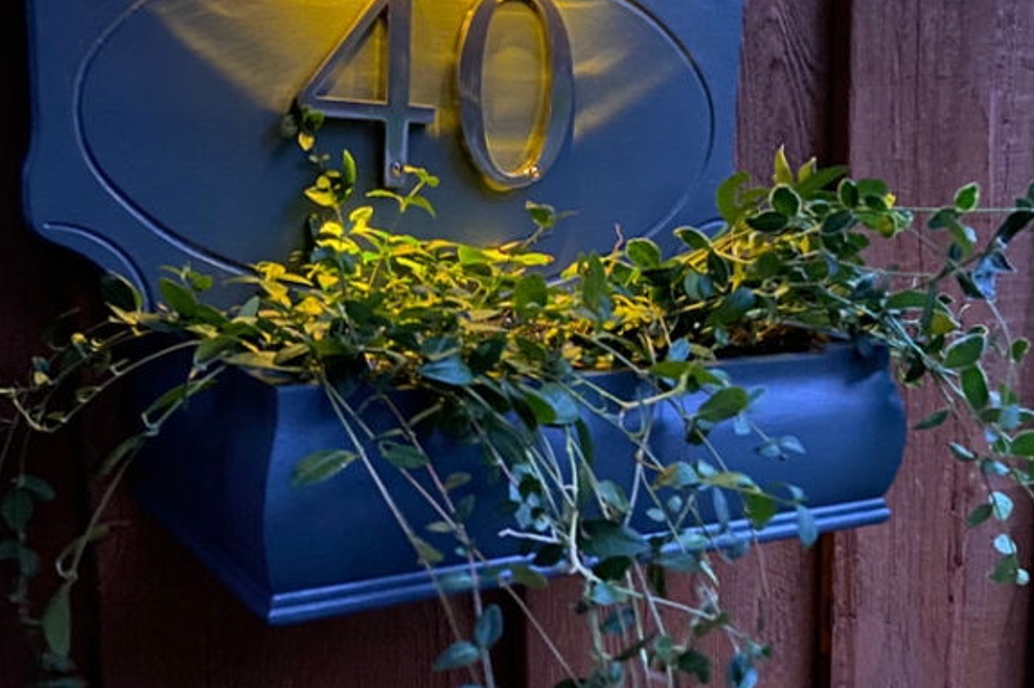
Depth estimate for the house number planter box seen at (366, 541), please. In millimetres, please. 591 mm.
Compute the depth of the house number 40 seen at (467, 80) in camera coordinates. In millimetres, please. 751 mm.
From this vantage point, how far off is the trailing green plant seen at (557, 496) in millimetres? 608 mm.
The blue wooden plaque seen at (391, 94) is how far from the camera in millimetres? 738 mm.
How far from the house number 40 seen at (467, 80) is the trailing green plant seen at (557, 496) in millimetres? 249 mm.
Distance of the point at (609, 44) from the lens in millimetres? 787 mm.
What's the distance from my viewpoint to the point at (934, 530) in millimetres? 966 mm.
